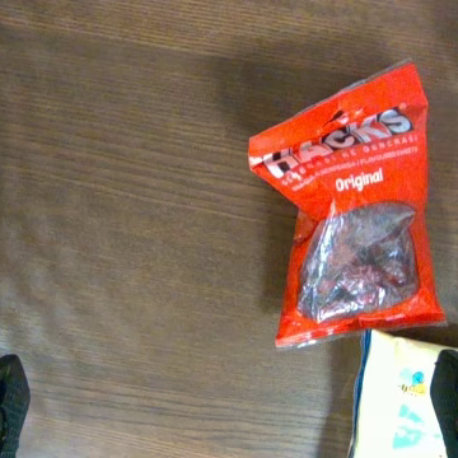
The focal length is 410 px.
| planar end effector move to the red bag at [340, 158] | 0.059 metres to the right and 0.009 metres up |
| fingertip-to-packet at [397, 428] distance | 0.216 metres |
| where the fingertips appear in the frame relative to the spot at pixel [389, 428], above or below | above |
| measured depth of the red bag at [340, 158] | 0.223 metres |
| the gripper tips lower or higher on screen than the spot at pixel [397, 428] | higher |
